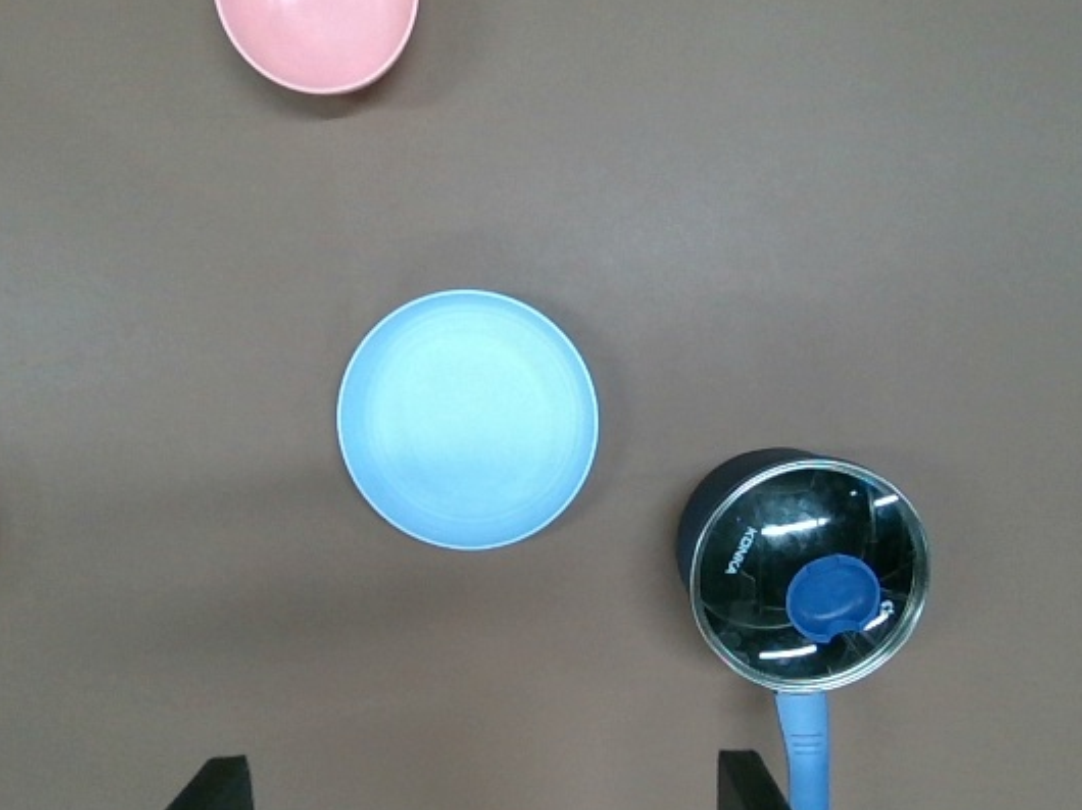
After exchanging the two side halves of this picture, would the left half contain the blue handle @ (803, 713)? yes
Which side edge, left or right, could the pink plate @ (321, 39) reach with the shorter sideways trip? left
